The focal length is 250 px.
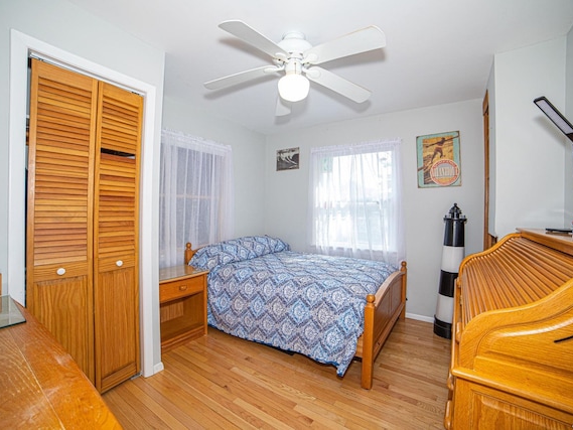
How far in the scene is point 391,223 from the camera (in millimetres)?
3173

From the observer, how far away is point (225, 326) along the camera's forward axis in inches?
101

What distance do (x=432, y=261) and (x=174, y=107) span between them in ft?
11.6

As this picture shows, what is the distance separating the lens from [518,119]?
1886 millimetres

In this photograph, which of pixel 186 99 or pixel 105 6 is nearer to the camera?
pixel 105 6

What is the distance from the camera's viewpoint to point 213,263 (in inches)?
109

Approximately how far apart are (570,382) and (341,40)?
1552 mm

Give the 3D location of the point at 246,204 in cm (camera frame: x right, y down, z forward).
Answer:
(-62, -16, 391)

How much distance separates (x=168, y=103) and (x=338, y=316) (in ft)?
9.29

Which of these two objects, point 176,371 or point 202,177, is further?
point 202,177

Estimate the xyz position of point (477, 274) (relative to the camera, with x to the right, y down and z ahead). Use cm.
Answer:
(107, 33, 140)

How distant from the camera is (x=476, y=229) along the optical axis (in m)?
2.81

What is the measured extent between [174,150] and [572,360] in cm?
317

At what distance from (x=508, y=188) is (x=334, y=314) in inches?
65.1

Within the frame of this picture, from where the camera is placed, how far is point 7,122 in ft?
4.30

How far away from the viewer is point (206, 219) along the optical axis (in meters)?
3.24

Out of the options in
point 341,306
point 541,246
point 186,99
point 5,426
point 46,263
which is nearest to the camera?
point 5,426

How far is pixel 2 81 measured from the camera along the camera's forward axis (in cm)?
130

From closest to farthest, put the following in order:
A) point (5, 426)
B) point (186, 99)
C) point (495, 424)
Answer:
point (5, 426)
point (495, 424)
point (186, 99)

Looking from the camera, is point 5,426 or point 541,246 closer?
point 5,426

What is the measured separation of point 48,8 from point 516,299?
8.76 ft

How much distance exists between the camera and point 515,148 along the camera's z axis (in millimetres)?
1895

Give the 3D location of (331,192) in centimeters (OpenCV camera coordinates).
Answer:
(64, -31, 355)
